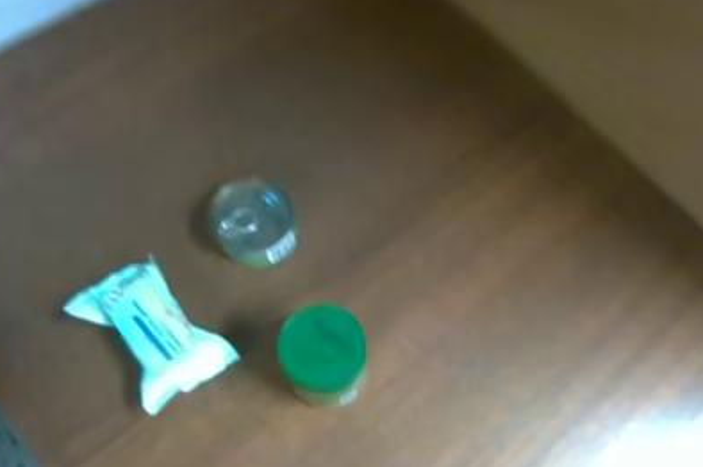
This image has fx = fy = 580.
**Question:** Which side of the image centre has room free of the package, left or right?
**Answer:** right

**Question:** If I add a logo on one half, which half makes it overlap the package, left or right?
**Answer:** left

